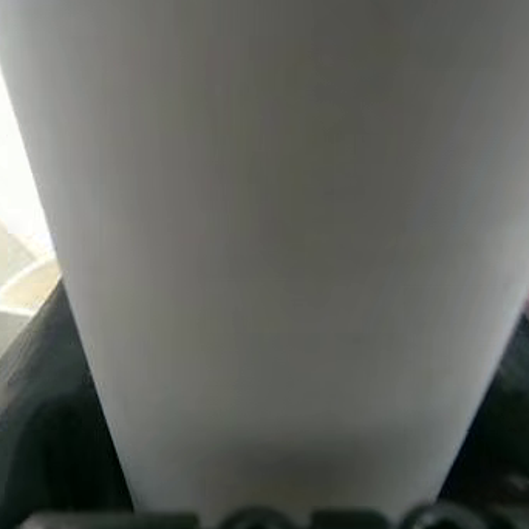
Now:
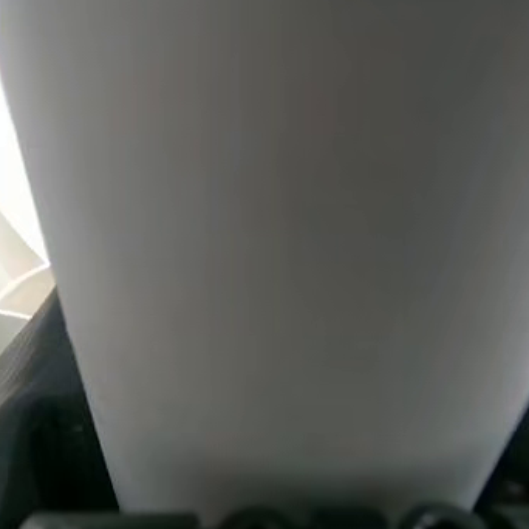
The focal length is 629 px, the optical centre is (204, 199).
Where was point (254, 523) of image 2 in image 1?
on the gripper
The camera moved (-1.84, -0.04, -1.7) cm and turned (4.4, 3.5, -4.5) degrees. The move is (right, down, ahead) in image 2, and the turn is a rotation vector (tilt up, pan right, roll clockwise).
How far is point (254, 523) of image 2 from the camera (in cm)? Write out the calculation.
Same point in image 1: it moves with the camera, so can't triangulate
Depth ≈ 6.1 cm
